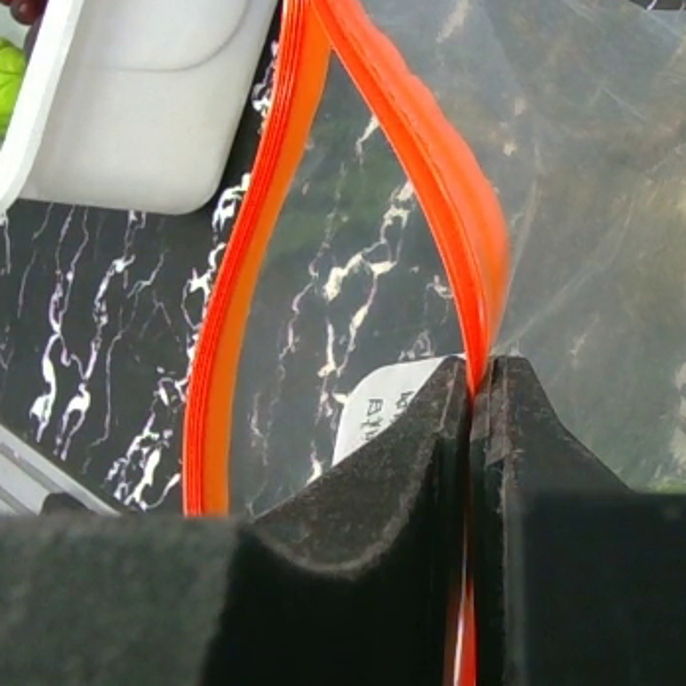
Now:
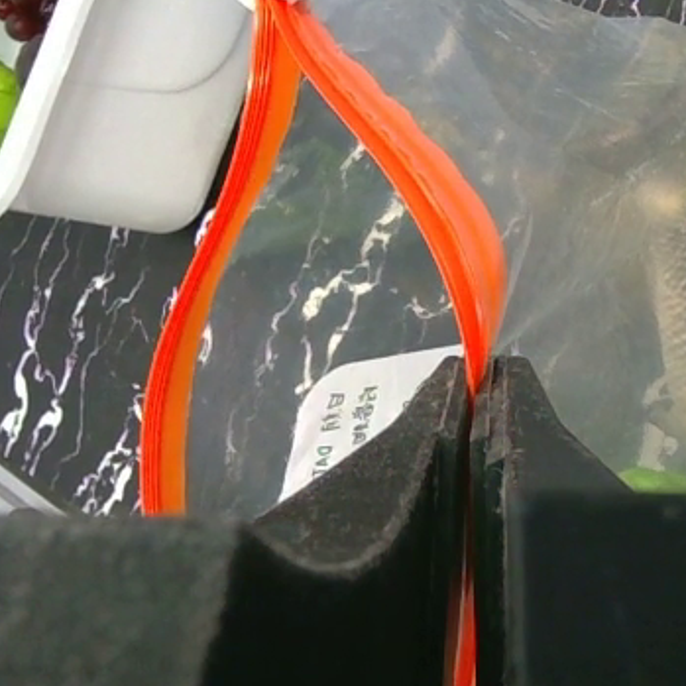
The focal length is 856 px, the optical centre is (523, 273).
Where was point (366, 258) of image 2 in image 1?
[384, 236]
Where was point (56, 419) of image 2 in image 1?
[84, 404]
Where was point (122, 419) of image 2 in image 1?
[148, 403]
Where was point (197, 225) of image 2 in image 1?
[213, 205]
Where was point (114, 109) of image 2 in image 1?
[120, 90]
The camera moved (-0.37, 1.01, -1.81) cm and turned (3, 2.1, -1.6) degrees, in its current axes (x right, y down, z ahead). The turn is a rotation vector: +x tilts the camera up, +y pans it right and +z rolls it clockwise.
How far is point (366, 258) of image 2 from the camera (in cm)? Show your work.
Same point in image 1: (384, 236)
Lens distortion: small
Corrected for the turn = (384, 236) rotated by (-3, -2.1, 1.6) degrees = (352, 276)
Shift in y = 276 − 258 = 18 px
Pixels from centre = 276 − 273 = 3 px
Depth = (focal length × move down − pixels from centre × move ahead) ÷ shift = (856 × 1.01 − 3 × (-1.81)) ÷ 18 = (864.56 − (-5.43)) ÷ 18 = 869.99 ÷ 18 = 48.3 cm
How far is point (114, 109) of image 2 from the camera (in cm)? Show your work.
Same point in image 1: (120, 90)
Lens distortion: small
Corrected for the turn = (120, 90) rotated by (-3, -2.1, 1.6) degrees = (90, 122)
Shift in x = 90 − 114 = -24 px
Pixels from centre = 90 − 523 = -433 px
Depth = (focal length × move right − pixels from centre × move ahead) ÷ shift = (856 × (-0.37) − (-433) × (-1.81)) ÷ (-24) = (-316.72 − 783.73) ÷ (-24) = -1100.45 ÷ (-24) = 45.9 cm
